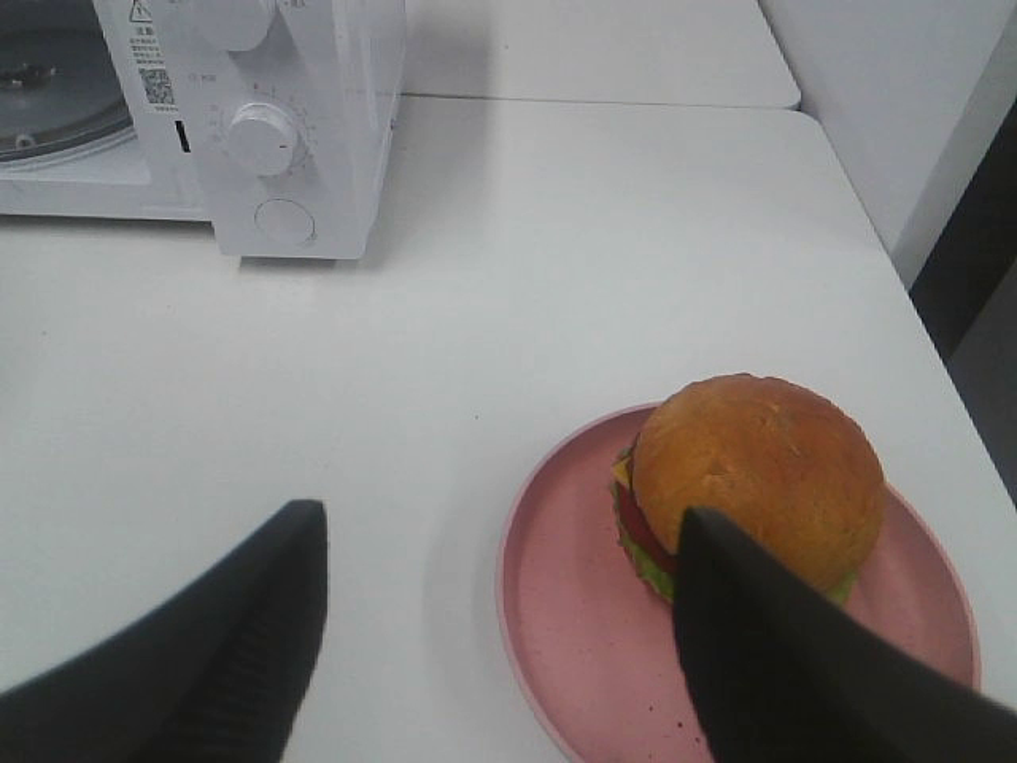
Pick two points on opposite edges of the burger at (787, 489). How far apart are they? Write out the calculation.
Actual size ≈ 11.1 cm
Edges: (612, 485), (887, 492)
Size in pixels = √((887 − 612)² + (492 − 485)²) = 275 px
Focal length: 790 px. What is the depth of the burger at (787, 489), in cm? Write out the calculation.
Distance from the camera = focal length × actual size / size in pixels = 790 × 11.1 / 275 = 31.9 cm
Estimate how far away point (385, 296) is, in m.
0.505
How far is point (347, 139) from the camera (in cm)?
44.6
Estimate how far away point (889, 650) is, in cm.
8.1
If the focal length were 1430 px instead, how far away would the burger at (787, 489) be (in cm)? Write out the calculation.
Distance from the camera = focal length × actual size / size in pixels = 1430 × 11.1 / 275 = 57.7 cm
